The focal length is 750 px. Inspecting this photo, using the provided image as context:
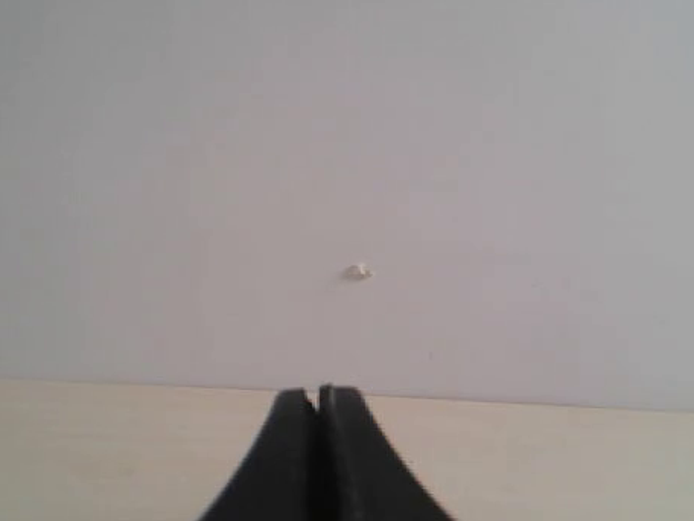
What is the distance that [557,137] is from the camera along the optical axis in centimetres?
66.2

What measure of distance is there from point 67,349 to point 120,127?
21.1 cm

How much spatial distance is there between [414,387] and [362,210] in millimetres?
190

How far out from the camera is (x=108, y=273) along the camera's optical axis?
0.647 m

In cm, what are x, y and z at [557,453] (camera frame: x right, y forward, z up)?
(18.5, 67.8, -16.9)

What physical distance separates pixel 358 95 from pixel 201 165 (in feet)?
0.472

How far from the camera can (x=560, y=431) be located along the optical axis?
0.718 m

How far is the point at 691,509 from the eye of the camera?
618mm

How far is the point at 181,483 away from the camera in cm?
55.5

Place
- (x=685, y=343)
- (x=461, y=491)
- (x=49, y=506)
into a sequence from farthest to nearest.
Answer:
(x=685, y=343)
(x=461, y=491)
(x=49, y=506)

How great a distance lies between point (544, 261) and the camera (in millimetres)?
705

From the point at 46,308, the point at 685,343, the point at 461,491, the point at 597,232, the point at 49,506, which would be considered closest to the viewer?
the point at 49,506

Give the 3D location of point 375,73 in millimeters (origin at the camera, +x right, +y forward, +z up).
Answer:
(23, 617, 154)

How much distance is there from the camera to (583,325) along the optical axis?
0.736 meters

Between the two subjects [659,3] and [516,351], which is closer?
[659,3]

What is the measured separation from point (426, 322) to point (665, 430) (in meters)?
0.261

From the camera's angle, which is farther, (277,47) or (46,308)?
(46,308)

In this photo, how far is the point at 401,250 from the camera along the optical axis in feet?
2.231

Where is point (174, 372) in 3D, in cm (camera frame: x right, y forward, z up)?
(-16.0, 69.1, -10.4)

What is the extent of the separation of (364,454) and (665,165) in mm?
664

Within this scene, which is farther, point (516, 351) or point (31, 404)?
point (516, 351)

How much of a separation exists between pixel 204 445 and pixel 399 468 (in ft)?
1.794

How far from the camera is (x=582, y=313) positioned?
73.1cm
